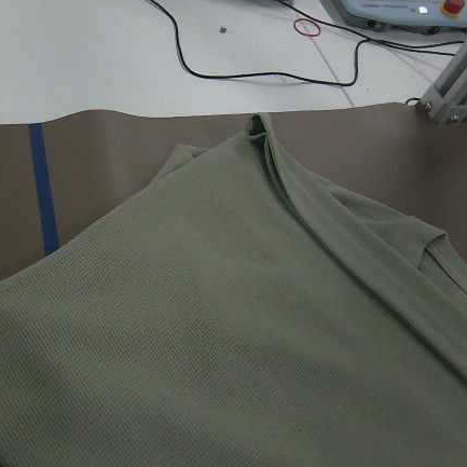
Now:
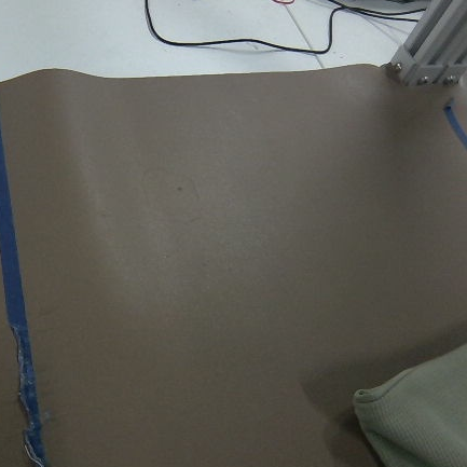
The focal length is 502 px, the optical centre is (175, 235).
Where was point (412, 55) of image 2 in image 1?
[442, 95]
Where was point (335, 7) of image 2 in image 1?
[361, 39]
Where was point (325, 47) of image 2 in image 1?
[351, 80]
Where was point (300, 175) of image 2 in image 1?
[334, 214]
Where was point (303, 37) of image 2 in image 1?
[329, 69]
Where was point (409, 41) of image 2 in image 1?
[439, 82]
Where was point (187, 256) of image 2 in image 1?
[227, 295]
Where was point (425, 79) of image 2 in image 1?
[455, 118]
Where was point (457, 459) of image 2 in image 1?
out of view
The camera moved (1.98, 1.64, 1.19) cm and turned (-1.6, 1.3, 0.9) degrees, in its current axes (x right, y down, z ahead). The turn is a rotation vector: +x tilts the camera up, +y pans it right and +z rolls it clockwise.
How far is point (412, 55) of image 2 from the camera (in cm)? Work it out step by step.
In image 1: (442, 95)
Lens distortion: small
Without the rotation = (442, 95) rotated by (1.6, -1.3, -0.9) degrees = (427, 77)
Disparity in y = 77 - 55 = 22 px
Pixels from centre = 77 - 235 = -158 px
Depth = (focal length × move down - pixels from centre × move ahead) / disparity = (502 × 1.64 - (-158) × 1.19) / 22 = (823.28 - (-188.02)) / 22 = 1011.3 / 22 = 46.0 cm
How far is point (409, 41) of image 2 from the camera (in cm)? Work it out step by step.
In image 1: (439, 82)
Lens distortion: small
Without the rotation = (439, 82) rotated by (1.6, -1.3, -0.9) degrees = (424, 64)
Disparity in y = 64 - 41 = 23 px
Pixels from centre = 64 - 235 = -171 px
Depth = (focal length × move down - pixels from centre × move ahead) / disparity = (502 × 1.64 - (-171) × 1.19) / 23 = (823.28 - (-203.49)) / 23 = 1026.77 / 23 = 44.6 cm
